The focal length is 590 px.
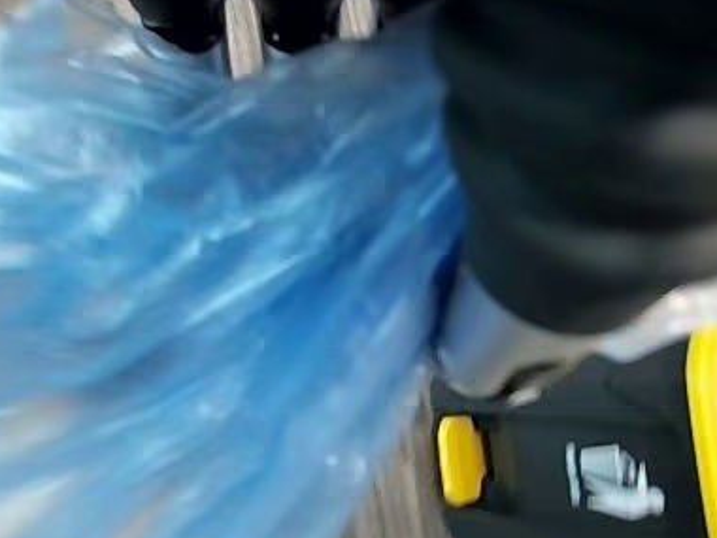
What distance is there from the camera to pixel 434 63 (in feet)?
0.25

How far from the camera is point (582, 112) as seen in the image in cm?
5.9

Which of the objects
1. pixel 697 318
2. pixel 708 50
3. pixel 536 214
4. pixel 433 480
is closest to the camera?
pixel 708 50

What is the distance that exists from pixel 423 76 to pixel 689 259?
52 millimetres

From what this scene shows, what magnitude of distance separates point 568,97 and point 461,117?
0.059 feet

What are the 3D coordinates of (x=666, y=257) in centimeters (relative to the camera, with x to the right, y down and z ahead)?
(3.7, -0.1, 6.8)

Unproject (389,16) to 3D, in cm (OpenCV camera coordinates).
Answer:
(0.5, -4.3, 9.9)

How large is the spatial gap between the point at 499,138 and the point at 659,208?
2.0cm

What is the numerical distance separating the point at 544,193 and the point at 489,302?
0.03m

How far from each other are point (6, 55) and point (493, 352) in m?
0.11

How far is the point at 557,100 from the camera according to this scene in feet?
0.20

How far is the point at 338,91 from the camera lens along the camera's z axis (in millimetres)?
106

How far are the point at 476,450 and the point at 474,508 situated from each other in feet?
0.26

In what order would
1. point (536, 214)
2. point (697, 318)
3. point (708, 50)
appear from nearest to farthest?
point (708, 50)
point (536, 214)
point (697, 318)

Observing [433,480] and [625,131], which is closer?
[625,131]

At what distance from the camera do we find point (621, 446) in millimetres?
671

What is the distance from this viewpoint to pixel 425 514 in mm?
792

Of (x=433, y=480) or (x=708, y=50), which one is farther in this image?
(x=433, y=480)

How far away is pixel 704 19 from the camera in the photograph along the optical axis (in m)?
0.05

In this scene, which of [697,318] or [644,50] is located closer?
[644,50]

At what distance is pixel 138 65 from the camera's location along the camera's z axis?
0.12 m

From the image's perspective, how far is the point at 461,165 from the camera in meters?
0.08

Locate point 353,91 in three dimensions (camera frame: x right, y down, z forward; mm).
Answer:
(-1, -32, 105)
